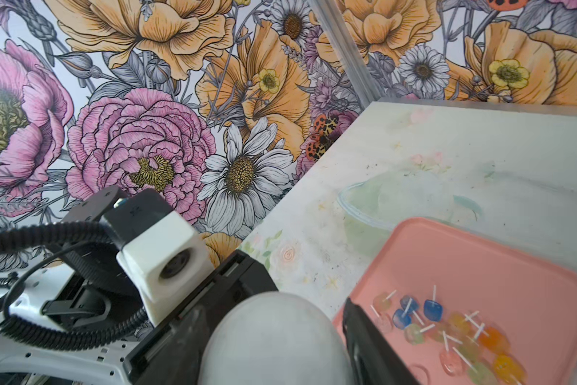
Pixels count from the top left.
does the gripper need to shift right to line up with the pink tray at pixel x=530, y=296 yes
How far ahead of the fingertips, along the gripper's axis, is the pink tray in cm? 13.2 cm
